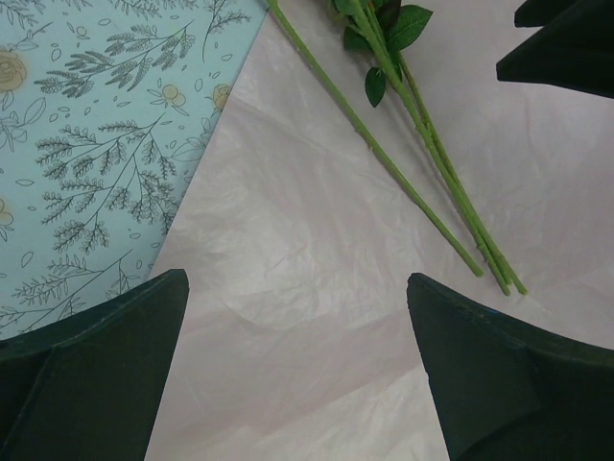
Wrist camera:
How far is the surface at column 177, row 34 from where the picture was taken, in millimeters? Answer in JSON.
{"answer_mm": 272}

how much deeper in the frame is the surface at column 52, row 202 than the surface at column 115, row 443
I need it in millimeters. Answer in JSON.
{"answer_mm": 159}

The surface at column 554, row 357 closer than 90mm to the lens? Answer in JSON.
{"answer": true}

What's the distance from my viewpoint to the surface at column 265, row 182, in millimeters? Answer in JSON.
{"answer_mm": 294}

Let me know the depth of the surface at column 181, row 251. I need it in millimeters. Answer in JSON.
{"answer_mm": 278}

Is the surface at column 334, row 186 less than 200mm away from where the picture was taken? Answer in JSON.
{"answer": false}

